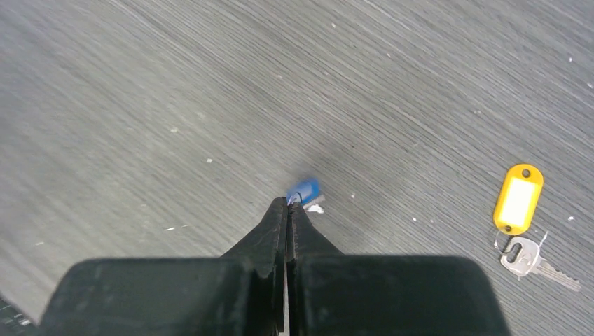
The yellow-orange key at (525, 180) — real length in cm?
It's about 4.9 cm long.
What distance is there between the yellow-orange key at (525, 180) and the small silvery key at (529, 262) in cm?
Somewhere around 5.5 cm.
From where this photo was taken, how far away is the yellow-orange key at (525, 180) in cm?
Somewhere near 20.1 cm.
